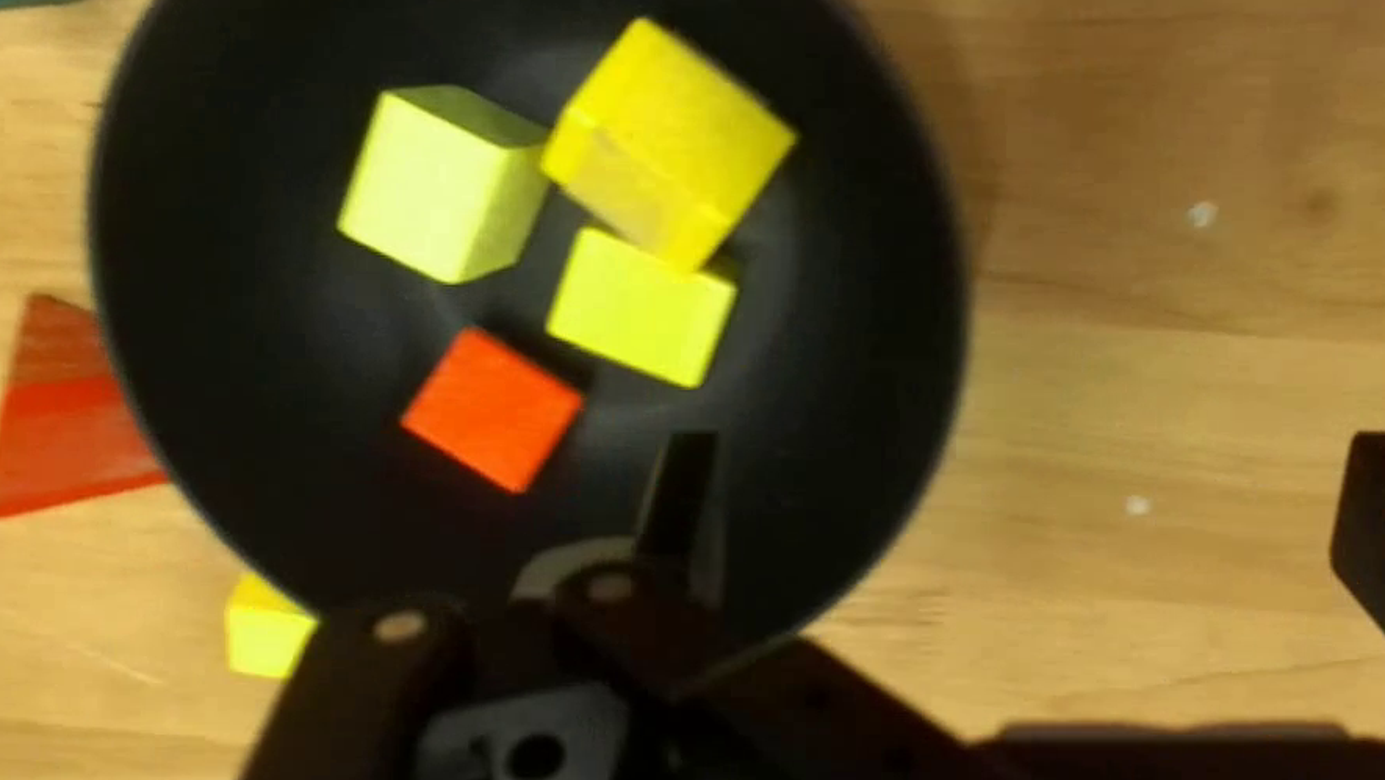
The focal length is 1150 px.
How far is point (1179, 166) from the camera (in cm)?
26.4
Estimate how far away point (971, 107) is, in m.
0.262
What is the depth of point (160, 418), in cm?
23.5
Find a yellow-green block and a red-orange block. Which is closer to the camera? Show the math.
Yellow-green block: pixel (445, 196), depth ≈ 24.5 cm
Red-orange block: pixel (493, 408), depth ≈ 27.5 cm
Depths: 24.5 < 27.5
Answer: yellow-green block
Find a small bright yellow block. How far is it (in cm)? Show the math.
Position in the image: (667, 146)
Edges: (583, 86), (747, 209)
Apparent span = √((747 − 583)² + (209 − 86)²) = 205 px
True span ≈ 4.0 cm
Depth = focal length × true span / apparent span = 1150 × 4.0 / 205 = 22.4 cm
